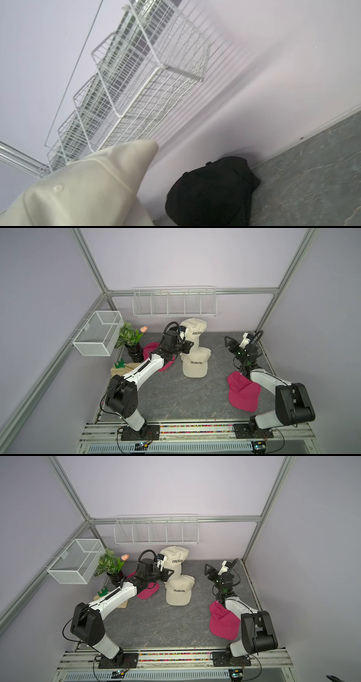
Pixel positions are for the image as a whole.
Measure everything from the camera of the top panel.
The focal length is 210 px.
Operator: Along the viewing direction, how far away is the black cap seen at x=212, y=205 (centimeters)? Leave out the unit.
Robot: 38.3
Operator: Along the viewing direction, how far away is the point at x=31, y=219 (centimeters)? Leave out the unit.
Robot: 22.7
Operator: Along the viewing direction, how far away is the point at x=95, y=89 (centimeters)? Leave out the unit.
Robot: 50.2
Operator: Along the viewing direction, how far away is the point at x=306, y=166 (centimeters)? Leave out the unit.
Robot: 34.3
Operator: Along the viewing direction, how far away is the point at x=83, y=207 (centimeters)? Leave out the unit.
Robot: 22.9
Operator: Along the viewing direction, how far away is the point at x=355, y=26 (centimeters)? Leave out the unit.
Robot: 27.1
